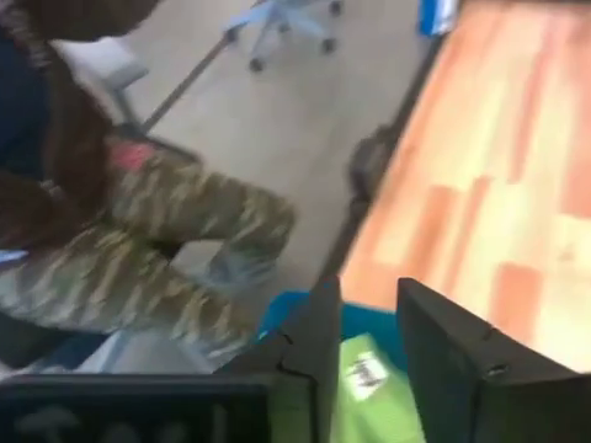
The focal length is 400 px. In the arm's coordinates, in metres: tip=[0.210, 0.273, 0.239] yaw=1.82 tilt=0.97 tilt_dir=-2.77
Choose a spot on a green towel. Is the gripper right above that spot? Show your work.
Green towel: at (376, 416)
Spot straight below the gripper: (392, 406)
Gap right in the image: about -0.010 m
Gap up in the image: about -0.007 m
Image right, in the arm's axes = (cos(yaw), sin(yaw)) = (cos(1.82), sin(1.82)) = (-0.247, 0.969)
Image up, in the arm's axes = (-sin(yaw), cos(yaw)) = (-0.969, -0.247)
Move = gap right * image right + gap up * image up = -0.010 * (-0.247, 0.969) + (-0.007) * (-0.969, -0.247) = (0.009, -0.008) m
Target = tip + move = (0.210, 0.273) + (0.009, -0.008) = (0.219, 0.265) m
Distance to move = sqrt(0.009^2 + (-0.008)^2) = 0.012 m
Lined up (within 0.02 m)? 0.012 < 0.02, so yes
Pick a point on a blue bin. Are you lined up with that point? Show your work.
Blue bin: at (366, 320)
Spot straight below the gripper: (392, 406)
Gap right in the image: about -0.018 m
Gap up in the image: about 0.077 m
Image right, in the arm's axes = (cos(yaw), sin(yaw)) = (cos(1.82), sin(1.82)) = (-0.247, 0.969)
Image up, in the arm's axes = (-sin(yaw), cos(yaw)) = (-0.969, -0.247)
Move = gap right * image right + gap up * image up = -0.018 * (-0.247, 0.969) + 0.077 * (-0.969, -0.247) = (-0.070, -0.036) m
Target = tip + move = (0.210, 0.273) + (-0.070, -0.036) = (0.140, 0.237) m
Distance to move = sqrt((-0.070)^2 + (-0.036)^2) = 0.079 m
Lined up (within 0.02 m)? 0.079 >= 0.02, so no
